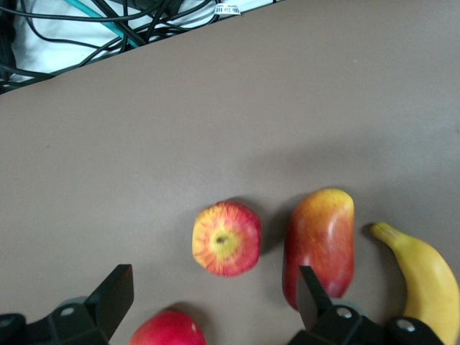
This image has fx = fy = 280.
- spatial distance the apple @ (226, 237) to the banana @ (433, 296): 19.8 cm
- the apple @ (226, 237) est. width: 6.0 cm
